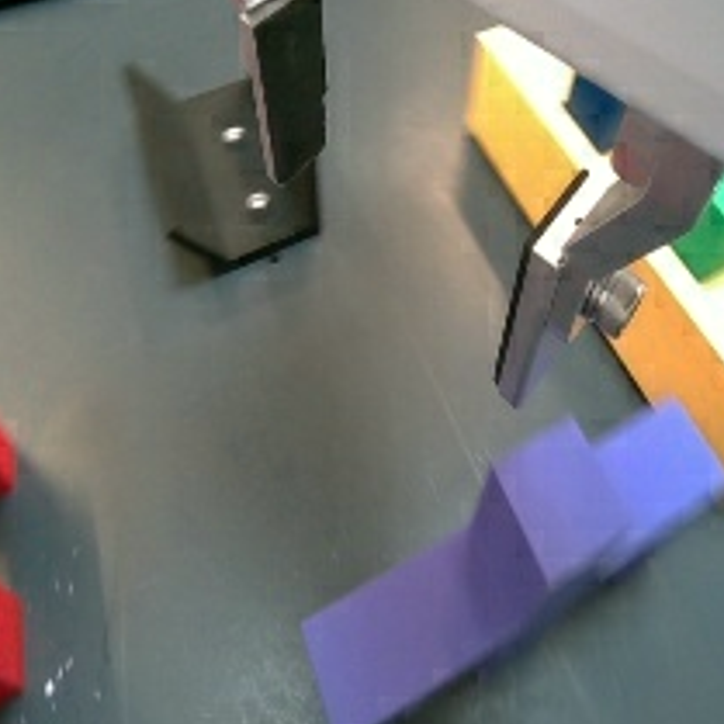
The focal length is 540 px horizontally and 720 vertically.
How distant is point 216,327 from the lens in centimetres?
30.0

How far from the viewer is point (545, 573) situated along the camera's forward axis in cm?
14.4

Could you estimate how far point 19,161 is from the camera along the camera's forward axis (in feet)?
1.164

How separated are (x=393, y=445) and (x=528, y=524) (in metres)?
0.125

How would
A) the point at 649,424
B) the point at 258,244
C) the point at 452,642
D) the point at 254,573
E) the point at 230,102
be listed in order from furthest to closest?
the point at 230,102 → the point at 258,244 → the point at 254,573 → the point at 649,424 → the point at 452,642

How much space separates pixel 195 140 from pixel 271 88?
0.717 ft

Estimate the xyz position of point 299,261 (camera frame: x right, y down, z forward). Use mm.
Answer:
(-37, -45, 321)

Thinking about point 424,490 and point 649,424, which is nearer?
point 649,424

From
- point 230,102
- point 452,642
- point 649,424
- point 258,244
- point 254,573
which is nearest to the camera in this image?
point 452,642

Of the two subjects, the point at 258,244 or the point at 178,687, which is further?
the point at 258,244

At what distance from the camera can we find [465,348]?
0.974ft

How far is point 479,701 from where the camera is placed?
0.732ft

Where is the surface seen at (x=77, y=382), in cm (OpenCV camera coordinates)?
(-14.9, 0.8, 28.4)

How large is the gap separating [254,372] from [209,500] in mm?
57

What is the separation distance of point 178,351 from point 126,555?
0.085m

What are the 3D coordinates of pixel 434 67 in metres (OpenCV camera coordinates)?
(0.055, -0.165, 0.403)

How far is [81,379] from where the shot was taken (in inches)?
11.22

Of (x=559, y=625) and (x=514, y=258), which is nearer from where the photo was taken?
(x=559, y=625)

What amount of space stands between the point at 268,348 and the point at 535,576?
0.601ft

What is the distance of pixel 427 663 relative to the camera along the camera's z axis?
0.545ft

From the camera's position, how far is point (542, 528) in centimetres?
15.0

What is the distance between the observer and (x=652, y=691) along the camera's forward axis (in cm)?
22.5

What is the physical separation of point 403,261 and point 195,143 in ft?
0.494
